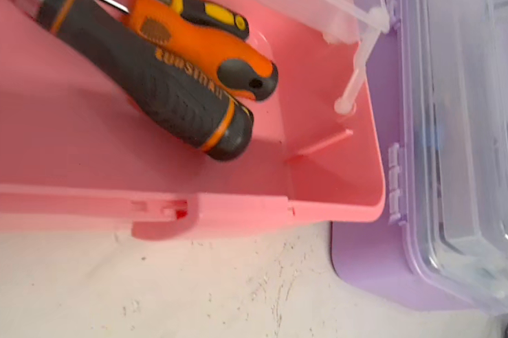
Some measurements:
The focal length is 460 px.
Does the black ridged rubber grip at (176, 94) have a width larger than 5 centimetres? no
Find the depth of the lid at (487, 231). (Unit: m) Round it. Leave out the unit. 0.28
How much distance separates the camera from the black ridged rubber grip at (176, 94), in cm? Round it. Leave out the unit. 24
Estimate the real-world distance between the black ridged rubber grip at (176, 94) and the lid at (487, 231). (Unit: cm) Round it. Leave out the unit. 20
